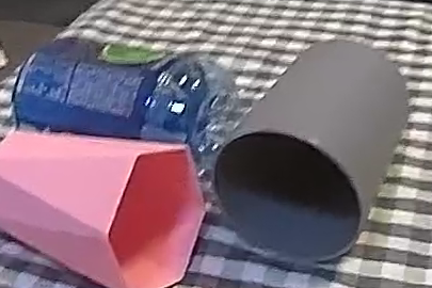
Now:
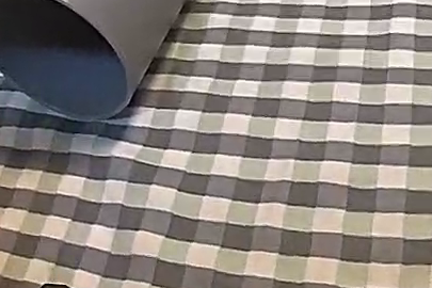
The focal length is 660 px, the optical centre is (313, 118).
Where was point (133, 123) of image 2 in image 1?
[343, 269]
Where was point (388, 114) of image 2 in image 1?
out of view
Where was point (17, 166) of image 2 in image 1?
out of view
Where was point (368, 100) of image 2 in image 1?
out of view
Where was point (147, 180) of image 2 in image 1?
out of view
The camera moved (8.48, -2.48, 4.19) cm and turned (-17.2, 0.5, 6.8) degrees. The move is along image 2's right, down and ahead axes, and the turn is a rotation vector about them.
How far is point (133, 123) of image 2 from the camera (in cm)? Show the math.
Same point in image 1: (343, 269)
Lens distortion: small
Corrected for the turn = (343, 269) rotated by (17.2, -0.5, -6.8) degrees = (342, 65)
Shift in x = 342 - 133 = 209 px
Pixels from centre = 342 - 313 = 29 px
Depth = (focal length * move right - pixels from centre * move ahead) / shift = (660 * 8.48 - 29 * 4.19) / 209 = (5596.8 - 121.51) / 209 = 5475.29 / 209 = 26.2 cm
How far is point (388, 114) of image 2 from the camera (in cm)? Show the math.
Same point in image 1: out of view, so can't triangulate
Depth by eye: about 24.5 cm
